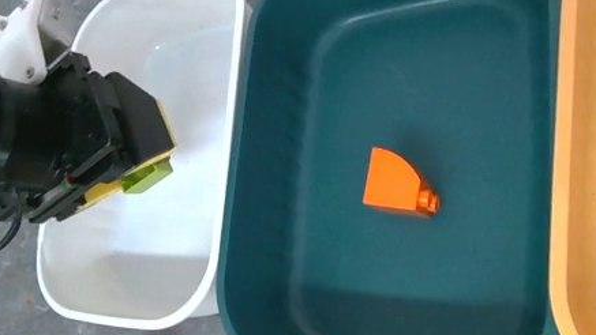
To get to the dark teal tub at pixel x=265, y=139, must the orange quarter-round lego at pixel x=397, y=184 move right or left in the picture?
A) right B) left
B
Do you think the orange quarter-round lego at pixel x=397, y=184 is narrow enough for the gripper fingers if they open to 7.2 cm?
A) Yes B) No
A
